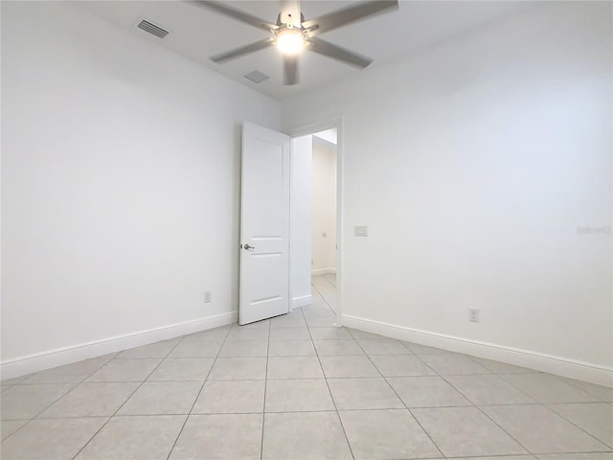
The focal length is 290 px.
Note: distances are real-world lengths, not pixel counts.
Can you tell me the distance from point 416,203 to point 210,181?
2190 millimetres

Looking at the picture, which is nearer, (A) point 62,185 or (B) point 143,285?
(A) point 62,185

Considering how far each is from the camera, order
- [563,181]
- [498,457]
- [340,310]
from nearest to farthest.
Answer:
1. [498,457]
2. [563,181]
3. [340,310]

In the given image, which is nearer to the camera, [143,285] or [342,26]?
[342,26]

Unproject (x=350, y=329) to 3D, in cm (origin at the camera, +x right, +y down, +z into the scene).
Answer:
(48, 110, 320)

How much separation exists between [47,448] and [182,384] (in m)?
0.71

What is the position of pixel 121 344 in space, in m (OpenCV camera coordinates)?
(-1.61, 0.99, 2.51)

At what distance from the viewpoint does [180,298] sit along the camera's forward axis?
2926 mm

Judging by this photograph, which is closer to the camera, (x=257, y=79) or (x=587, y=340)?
(x=587, y=340)

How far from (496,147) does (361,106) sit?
1428 mm

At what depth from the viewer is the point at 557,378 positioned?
2088mm

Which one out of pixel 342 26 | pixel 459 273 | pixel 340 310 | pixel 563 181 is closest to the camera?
pixel 342 26

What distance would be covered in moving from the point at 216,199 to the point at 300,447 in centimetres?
252

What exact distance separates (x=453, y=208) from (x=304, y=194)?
2.07m

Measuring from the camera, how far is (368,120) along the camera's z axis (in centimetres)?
316

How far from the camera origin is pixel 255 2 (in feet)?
7.21

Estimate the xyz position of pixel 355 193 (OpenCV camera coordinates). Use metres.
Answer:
(0.55, -0.41, 3.24)

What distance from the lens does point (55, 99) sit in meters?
2.20

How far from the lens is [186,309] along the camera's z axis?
2.97 m

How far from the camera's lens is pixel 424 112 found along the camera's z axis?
9.15 feet

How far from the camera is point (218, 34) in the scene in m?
2.55

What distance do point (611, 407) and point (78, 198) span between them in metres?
3.91

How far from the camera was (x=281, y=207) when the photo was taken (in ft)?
12.3
